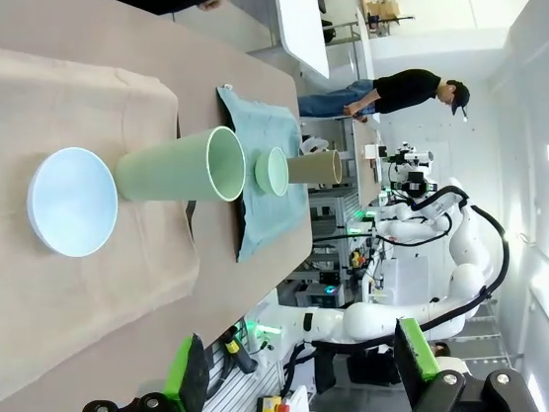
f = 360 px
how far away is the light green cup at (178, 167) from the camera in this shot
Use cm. It's roughly 41 cm from the lens.
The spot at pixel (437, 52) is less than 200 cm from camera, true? no
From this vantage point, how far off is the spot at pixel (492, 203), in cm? 456 cm.
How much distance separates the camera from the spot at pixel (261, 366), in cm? I'd say 117 cm.
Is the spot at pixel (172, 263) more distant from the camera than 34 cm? yes
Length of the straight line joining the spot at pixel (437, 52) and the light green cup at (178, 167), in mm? Close to 4747 mm.
